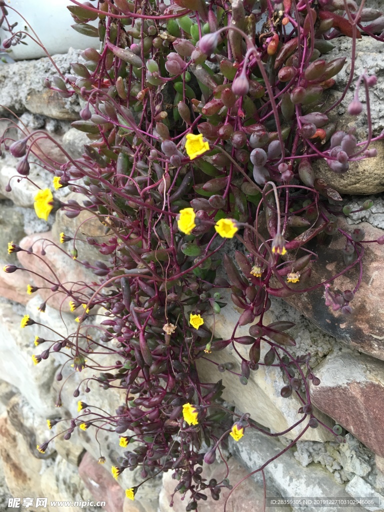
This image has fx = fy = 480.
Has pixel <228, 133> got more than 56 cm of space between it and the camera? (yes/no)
No

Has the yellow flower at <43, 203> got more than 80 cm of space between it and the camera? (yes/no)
No

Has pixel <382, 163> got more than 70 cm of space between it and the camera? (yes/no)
No

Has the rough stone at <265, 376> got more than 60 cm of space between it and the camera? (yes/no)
No

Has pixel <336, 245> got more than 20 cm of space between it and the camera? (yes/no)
Yes

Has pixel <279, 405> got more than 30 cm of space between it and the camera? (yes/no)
Yes

